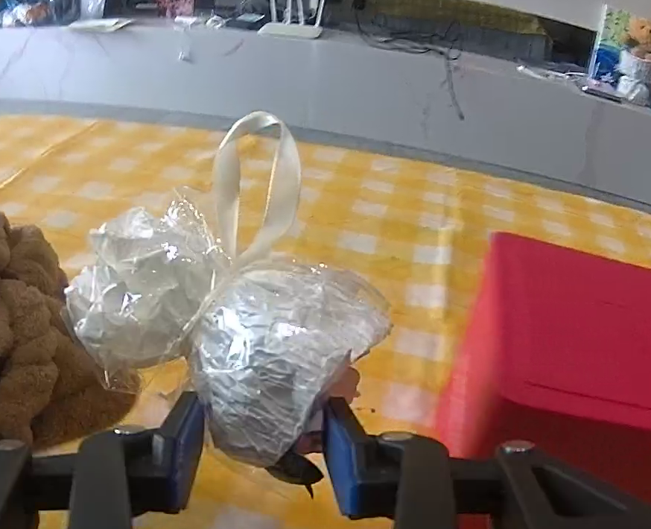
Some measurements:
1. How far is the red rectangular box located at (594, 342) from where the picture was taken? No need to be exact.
20 cm from the camera.
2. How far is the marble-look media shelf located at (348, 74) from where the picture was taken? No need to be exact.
170 cm from the camera.
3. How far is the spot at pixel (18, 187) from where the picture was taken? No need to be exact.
50 cm from the camera.
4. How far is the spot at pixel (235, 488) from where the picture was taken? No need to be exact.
26 cm from the camera.
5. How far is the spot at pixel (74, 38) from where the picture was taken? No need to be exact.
180 cm from the camera.
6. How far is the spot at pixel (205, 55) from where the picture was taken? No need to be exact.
175 cm from the camera.
